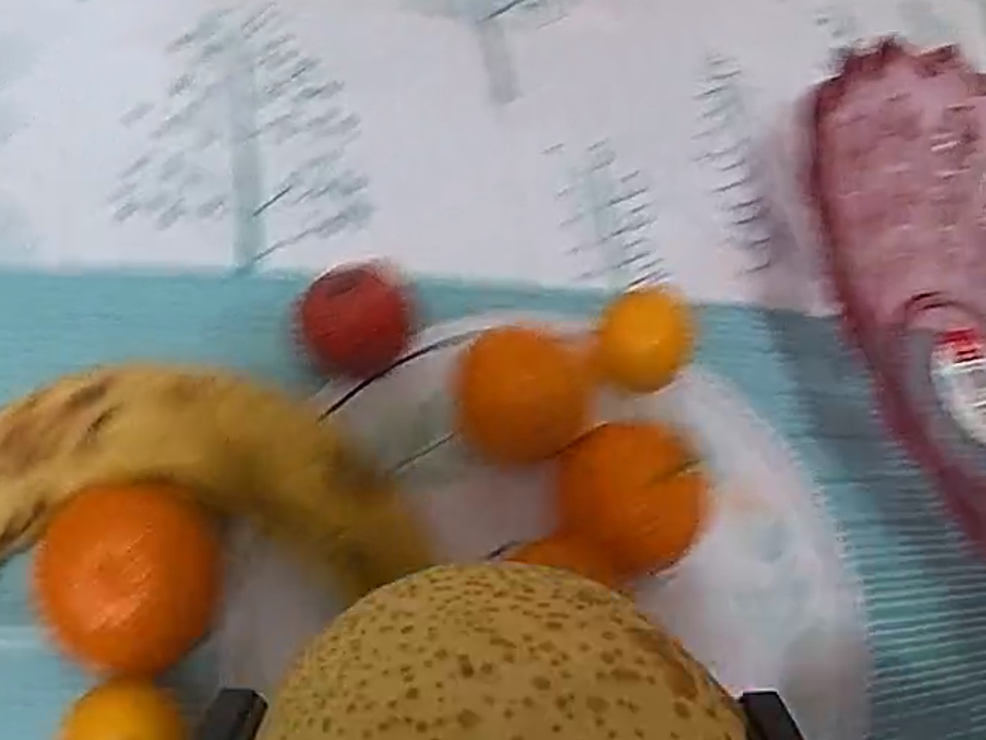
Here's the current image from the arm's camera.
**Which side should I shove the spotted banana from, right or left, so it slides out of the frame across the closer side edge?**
right

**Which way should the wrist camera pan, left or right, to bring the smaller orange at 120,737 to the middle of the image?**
left

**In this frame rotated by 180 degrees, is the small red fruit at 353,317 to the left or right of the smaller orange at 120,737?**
left

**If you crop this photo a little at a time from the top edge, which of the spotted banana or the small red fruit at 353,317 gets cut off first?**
the small red fruit

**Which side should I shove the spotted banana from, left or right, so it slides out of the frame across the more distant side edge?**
left

